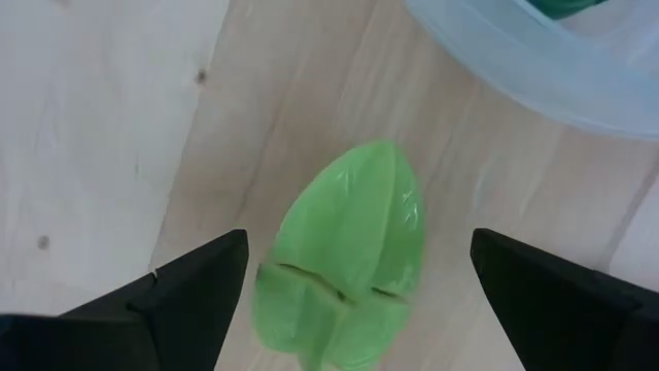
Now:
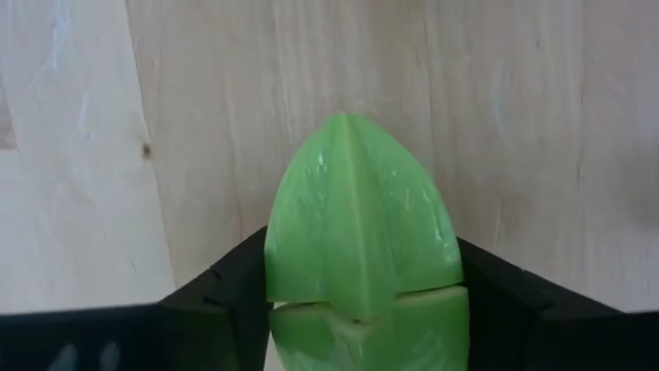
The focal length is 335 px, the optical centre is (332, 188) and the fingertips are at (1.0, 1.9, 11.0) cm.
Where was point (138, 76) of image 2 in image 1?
[226, 11]
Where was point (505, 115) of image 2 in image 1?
[481, 191]
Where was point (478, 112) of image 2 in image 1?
[466, 181]
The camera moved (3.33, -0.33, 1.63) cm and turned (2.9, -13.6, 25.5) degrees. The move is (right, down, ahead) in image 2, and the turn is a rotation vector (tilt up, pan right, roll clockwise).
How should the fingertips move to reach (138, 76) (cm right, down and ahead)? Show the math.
In image 1: (226, 11)
Lens distortion: small
Corrected for the turn = (226, 11) rotated by (-2.9, 13.6, -25.5) degrees = (252, 83)
Shift in x = 252 - 138 = 114 px
Pixels from centre = 252 - 332 = -80 px
Depth = (focal length × move right - pixels from centre × move ahead) / shift = (335 × 3.33 - (-80) × 1.63) / 114 = (1115.55 - (-130.4)) / 114 = 1245.95 / 114 = 10.9 cm
Right of the camera = (x - centre x) × depth / focal length = (138 - 332) × 10.9 / 335 = -6.3 cm
Down from the camera = (y - centre y) × depth / focal length = (76 - 188) × 10.9 / 335 = -3.6 cm
From the fingertips = (right, down, depth) - fingertips = (-6.3, -3.6, 10.9) - (1.0, 1.9, 11.0) = (-7.3, -5.5, -0.1) cm
Would the fingertips close on that exact spot? no
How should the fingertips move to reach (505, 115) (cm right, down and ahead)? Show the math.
In image 1: (481, 191)
Lens distortion: small
Corrected for the turn = (481, 191) rotated by (-2.9, 13.6, -25.5) degrees = (574, 116)
Shift in x = 574 - 505 = 69 px
Pixels from centre = 574 - 332 = 242 px
Depth = (focal length × move right - pixels from centre × move ahead) / shift = (335 × 3.33 - 242 × 1.63) / 69 = (1115.55 - 394.46) / 69 = 721.09 / 69 = 10.5 cm
Right of the camera = (x - centre x) × depth / focal length = (505 - 332) × 10.5 / 335 = 5.4 cm
Down from the camera = (y - centre y) × depth / focal length = (115 - 188) × 10.5 / 335 = -2.3 cm
From the fingertips = (right, down, depth) - fingertips = (5.4, -2.3, 10.5) - (1.0, 1.9, 11.0) = (4.4, -4.2, -0.5) cm
Would the fingertips close on that exact spot? no
